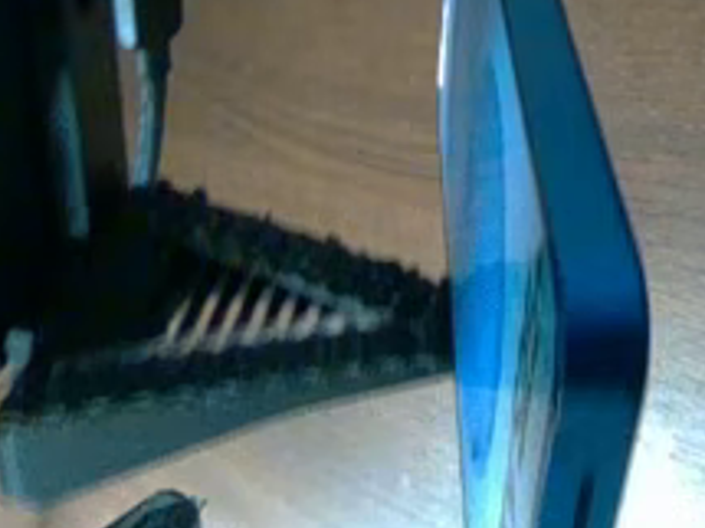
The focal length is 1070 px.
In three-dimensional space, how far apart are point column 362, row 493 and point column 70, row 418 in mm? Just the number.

339

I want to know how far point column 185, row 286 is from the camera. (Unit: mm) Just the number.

200

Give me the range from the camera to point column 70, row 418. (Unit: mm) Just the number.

179

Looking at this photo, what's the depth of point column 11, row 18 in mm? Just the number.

177

